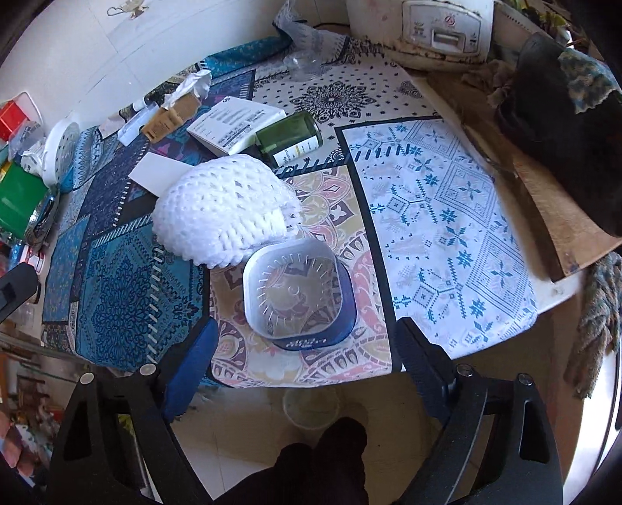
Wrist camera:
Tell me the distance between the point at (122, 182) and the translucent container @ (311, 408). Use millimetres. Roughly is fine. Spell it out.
seven hundred eighty-four millimetres

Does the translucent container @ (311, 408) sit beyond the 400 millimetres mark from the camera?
yes

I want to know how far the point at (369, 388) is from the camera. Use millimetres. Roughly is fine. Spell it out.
seven hundred fifty-three millimetres

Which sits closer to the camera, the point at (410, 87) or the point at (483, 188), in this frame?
the point at (483, 188)

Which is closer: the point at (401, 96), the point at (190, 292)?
the point at (190, 292)

